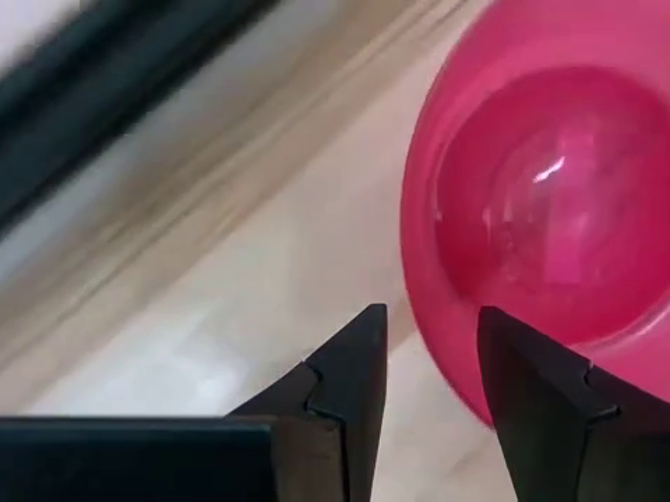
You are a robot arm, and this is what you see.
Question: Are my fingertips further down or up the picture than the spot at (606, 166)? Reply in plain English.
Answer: In the picture, the fingertips appear further down.

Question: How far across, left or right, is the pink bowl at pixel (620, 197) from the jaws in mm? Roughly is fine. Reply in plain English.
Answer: For the pink bowl at pixel (620, 197): 61 mm to the right.

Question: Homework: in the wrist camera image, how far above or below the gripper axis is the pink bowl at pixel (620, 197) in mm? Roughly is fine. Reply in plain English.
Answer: Go 24 mm up.

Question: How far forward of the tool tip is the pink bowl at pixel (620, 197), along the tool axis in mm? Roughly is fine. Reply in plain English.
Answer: Looks like 44 mm.

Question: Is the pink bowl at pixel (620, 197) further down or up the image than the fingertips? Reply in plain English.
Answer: The pink bowl at pixel (620, 197) is further up in the image.

